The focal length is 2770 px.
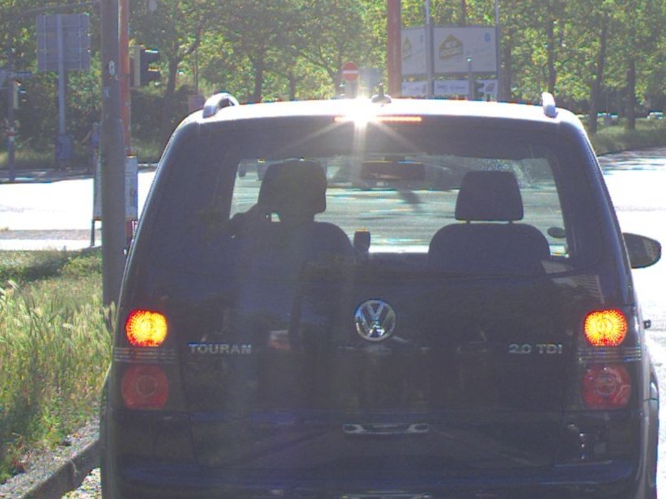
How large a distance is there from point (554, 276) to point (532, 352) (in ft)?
0.81

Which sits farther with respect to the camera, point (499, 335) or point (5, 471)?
point (5, 471)

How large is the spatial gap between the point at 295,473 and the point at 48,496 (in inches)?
125

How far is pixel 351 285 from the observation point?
977cm

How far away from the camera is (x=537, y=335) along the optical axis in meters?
7.98

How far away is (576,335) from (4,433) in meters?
5.07

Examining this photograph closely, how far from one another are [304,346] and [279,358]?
0.26 ft

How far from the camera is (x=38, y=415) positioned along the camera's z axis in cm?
1315

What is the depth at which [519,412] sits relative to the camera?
7.99 metres

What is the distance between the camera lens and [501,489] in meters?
7.97

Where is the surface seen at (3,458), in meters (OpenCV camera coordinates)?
(-1.37, 0.87, 11.66)

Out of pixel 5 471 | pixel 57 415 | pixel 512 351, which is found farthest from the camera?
pixel 57 415

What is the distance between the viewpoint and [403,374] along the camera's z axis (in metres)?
8.03

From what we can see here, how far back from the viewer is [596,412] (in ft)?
26.4

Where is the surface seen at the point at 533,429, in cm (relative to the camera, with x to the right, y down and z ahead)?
(58, 51, 797)

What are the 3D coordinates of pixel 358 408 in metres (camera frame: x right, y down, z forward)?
(0.07, 0.46, 8.07)

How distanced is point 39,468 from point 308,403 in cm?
389

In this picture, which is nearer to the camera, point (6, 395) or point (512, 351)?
point (512, 351)

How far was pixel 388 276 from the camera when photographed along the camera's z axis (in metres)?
9.93

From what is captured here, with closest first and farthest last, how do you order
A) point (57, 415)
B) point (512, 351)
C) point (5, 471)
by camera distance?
point (512, 351), point (5, 471), point (57, 415)

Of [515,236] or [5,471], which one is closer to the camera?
[515,236]

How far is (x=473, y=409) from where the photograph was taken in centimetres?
806

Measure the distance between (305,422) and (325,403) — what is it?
0.08 metres
